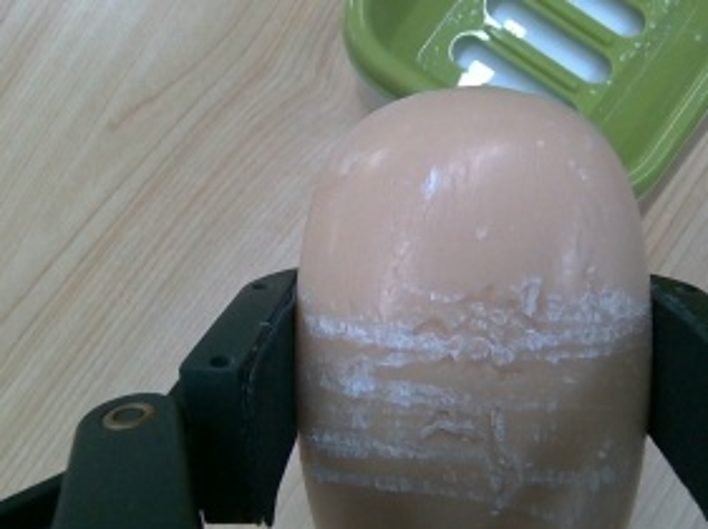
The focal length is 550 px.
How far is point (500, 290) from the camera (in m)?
0.07
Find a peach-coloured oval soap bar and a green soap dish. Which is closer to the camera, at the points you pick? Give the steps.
Peach-coloured oval soap bar: pixel (474, 321), depth ≈ 7.1 cm
Green soap dish: pixel (638, 59), depth ≈ 15.9 cm
Compare the depths: 7.1 < 15.9
Closer to the camera: peach-coloured oval soap bar
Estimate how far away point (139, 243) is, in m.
0.18
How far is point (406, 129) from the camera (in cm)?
7.8
